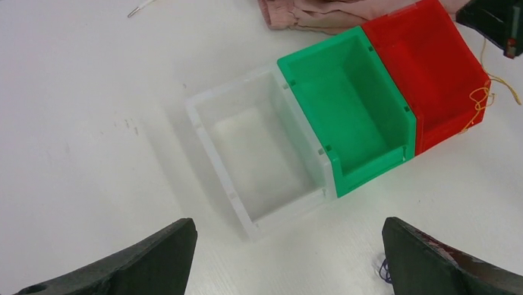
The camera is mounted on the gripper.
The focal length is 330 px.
The gap between the jaw tips and the white bin located at (268, 158) is about 30 cm.
